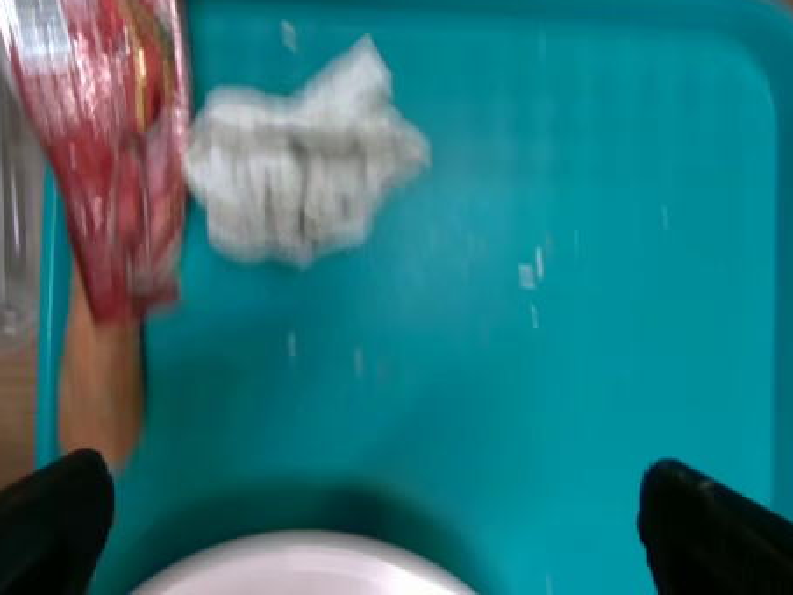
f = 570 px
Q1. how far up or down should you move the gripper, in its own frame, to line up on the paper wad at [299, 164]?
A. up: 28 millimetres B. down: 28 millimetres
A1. A

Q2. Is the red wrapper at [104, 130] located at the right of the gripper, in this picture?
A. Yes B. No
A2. B

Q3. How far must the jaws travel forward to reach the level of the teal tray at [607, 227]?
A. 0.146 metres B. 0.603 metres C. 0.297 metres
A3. A

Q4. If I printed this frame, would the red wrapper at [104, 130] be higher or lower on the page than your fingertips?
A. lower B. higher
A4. B

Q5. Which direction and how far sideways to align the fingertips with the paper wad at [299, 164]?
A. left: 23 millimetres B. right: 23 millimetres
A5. A

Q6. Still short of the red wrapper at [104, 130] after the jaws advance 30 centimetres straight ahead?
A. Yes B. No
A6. B

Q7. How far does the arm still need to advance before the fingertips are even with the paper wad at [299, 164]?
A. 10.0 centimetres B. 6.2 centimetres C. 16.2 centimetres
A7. A

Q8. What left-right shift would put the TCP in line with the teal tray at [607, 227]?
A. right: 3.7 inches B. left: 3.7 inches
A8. A

